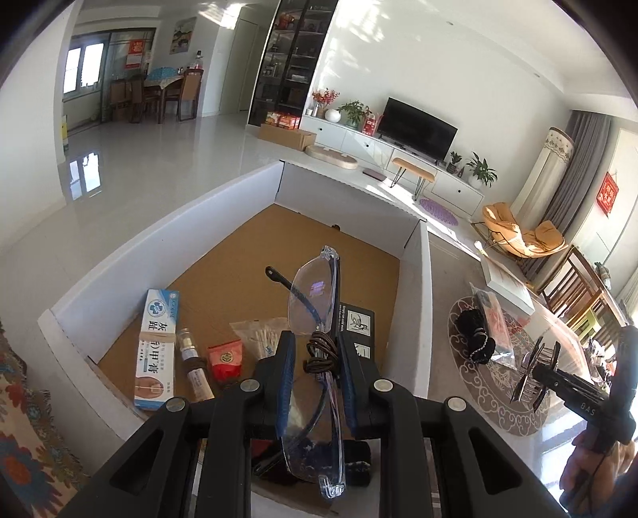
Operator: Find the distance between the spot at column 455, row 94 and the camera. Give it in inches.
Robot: 74.4 inches
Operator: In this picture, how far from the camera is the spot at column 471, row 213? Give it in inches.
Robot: 96.0 inches
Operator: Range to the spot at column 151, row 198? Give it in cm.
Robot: 146.6 centimetres
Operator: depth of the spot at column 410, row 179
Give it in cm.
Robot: 248.5 centimetres
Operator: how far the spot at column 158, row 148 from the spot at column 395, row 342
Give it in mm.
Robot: 3110 millimetres
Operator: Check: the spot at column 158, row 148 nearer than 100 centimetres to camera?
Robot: No
